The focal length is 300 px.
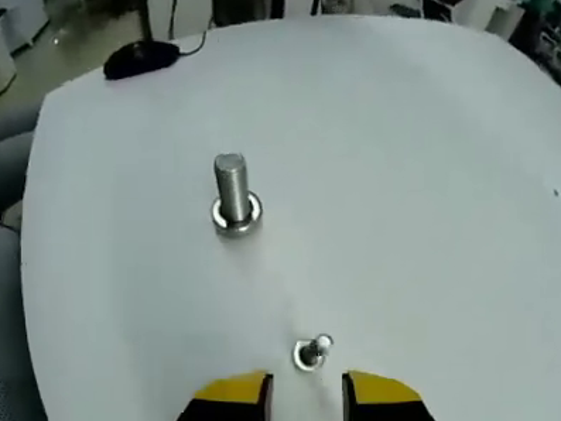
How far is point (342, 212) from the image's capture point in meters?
0.23

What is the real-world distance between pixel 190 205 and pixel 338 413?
0.18m

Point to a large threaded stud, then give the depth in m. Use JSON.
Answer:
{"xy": [233, 191], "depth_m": 0.181}

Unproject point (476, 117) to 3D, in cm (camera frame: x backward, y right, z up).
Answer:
(-32.9, 26.3, 13.4)

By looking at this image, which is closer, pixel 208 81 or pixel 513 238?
pixel 513 238

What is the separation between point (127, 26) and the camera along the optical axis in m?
2.20

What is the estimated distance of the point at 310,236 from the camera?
0.715ft

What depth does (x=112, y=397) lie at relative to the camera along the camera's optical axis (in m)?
0.14

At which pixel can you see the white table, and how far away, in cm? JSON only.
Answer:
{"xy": [458, 229], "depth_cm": 22.8}

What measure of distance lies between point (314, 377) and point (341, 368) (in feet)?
0.06

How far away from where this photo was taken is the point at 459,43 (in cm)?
50.2

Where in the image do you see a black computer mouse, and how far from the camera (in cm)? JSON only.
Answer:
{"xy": [139, 57], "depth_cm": 33.1}

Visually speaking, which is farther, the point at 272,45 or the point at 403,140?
the point at 272,45

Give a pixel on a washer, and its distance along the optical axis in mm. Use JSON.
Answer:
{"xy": [238, 219], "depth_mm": 205}

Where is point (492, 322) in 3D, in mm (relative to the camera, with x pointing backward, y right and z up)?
(-181, 169, -85)

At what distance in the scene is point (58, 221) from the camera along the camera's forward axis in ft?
0.72

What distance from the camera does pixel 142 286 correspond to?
0.19m

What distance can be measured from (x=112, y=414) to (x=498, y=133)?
1.661 feet

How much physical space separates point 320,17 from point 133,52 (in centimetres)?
33.1

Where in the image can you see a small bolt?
(311,355)

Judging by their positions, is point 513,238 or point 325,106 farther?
point 325,106

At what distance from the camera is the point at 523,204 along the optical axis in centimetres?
25.2
